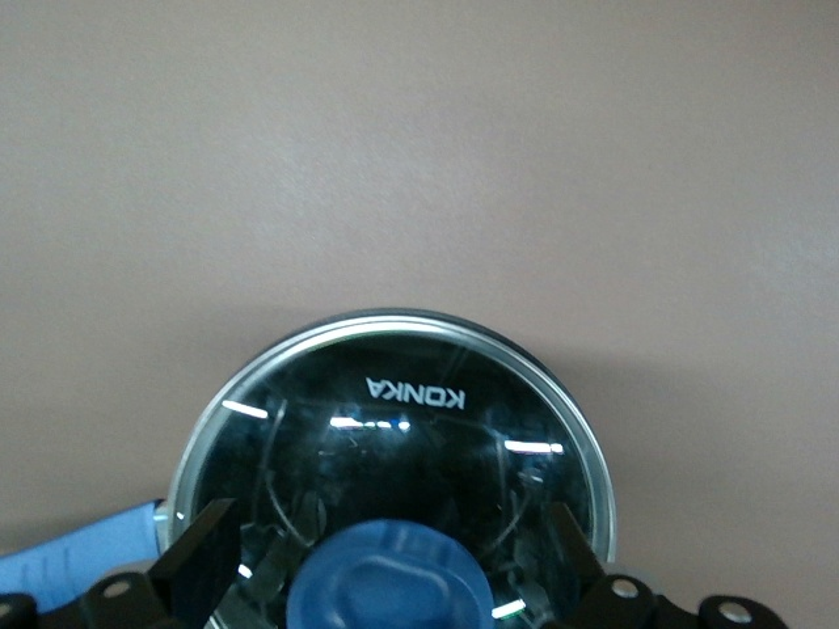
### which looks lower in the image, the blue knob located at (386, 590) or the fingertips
The blue knob located at (386, 590).

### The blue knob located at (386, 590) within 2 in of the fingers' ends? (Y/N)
Y.

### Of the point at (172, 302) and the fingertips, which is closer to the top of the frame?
The point at (172, 302).

